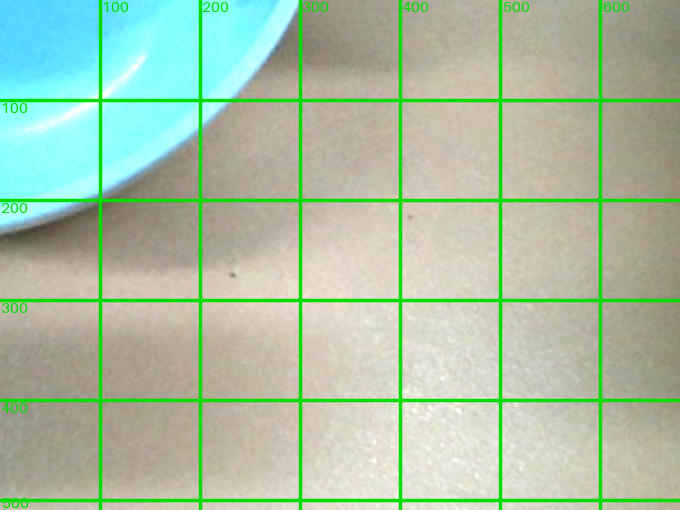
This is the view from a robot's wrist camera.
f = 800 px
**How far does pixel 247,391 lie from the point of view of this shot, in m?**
0.156 meters

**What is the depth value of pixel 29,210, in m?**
0.120 meters

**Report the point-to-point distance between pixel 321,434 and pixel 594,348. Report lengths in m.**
0.059 meters

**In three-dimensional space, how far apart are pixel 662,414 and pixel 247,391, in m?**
0.083 meters

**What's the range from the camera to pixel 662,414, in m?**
0.170 meters

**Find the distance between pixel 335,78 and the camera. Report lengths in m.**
0.171 meters

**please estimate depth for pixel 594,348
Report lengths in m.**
0.171 meters

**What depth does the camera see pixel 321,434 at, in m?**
0.157 meters

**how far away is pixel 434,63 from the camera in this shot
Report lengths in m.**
0.176 meters

